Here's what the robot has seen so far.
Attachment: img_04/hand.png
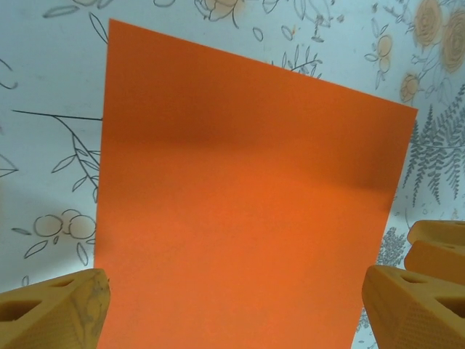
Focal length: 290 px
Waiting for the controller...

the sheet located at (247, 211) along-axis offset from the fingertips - 1.9 inches.
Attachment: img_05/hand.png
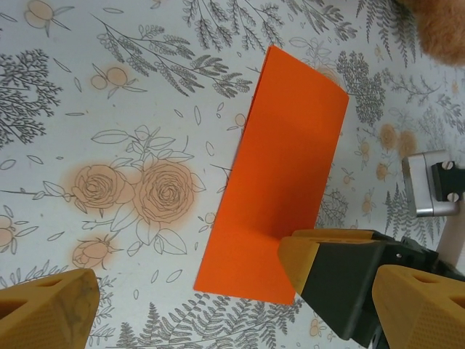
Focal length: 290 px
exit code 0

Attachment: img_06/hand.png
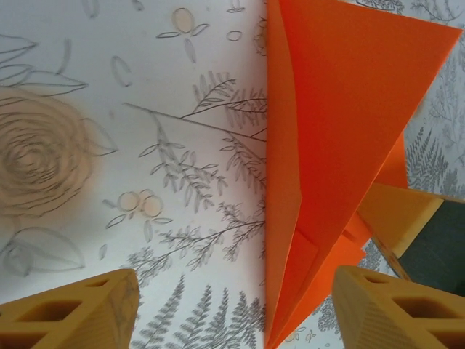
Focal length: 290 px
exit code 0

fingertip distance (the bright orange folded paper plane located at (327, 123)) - 2.9 inches.
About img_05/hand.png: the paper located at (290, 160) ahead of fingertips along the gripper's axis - 6.1 inches.
